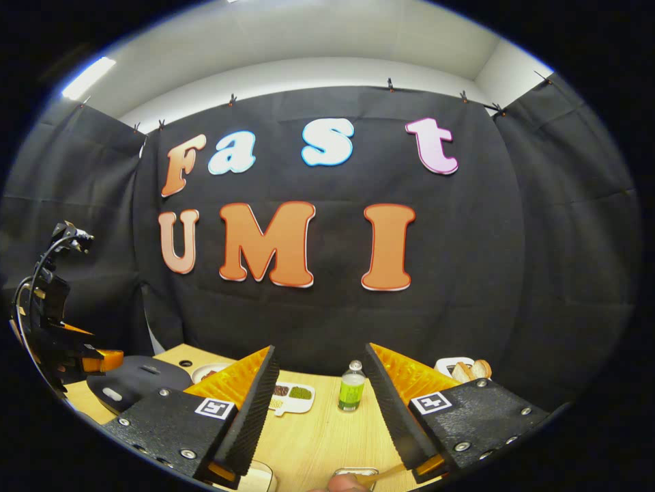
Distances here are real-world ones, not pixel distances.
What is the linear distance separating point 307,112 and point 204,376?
116.9 cm

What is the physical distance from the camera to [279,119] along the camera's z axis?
28.90 inches

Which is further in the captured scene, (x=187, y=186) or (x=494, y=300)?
(x=187, y=186)

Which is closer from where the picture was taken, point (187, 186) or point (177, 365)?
point (177, 365)

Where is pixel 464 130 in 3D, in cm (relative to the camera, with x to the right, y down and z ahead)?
(59.0, -55.8, 66.8)

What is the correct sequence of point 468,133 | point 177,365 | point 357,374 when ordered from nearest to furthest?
point 357,374
point 177,365
point 468,133

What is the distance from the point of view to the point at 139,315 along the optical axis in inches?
28.01

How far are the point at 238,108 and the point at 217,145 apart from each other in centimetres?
23.0

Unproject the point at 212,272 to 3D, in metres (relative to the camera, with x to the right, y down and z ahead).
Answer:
(-0.439, 0.113, 0.752)

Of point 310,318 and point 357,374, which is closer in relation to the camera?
point 357,374

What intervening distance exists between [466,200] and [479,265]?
25.8 cm

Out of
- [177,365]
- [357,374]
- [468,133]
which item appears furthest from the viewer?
[468,133]

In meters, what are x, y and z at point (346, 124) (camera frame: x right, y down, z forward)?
(0.077, -0.521, 0.708)

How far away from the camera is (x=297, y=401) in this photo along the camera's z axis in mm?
467

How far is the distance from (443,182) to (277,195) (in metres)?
0.586

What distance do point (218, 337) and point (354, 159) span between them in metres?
0.940

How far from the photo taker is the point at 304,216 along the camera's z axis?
2.312ft

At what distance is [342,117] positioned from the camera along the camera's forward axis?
714 mm

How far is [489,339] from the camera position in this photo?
0.584 metres

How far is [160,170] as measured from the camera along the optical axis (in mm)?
769

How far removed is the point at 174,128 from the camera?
2.591 ft

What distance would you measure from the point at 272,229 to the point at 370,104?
2.287 feet

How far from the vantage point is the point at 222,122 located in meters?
0.753
